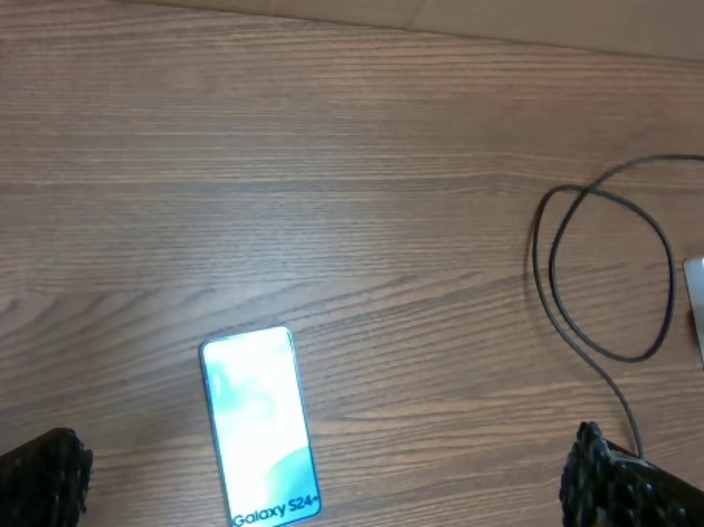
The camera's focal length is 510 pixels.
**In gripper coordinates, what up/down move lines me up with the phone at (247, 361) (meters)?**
0.171 m down

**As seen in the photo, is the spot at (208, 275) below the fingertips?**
no

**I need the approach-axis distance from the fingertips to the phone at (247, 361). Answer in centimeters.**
27.2 cm

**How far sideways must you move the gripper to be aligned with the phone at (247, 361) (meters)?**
0.071 m left

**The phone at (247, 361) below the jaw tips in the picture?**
no

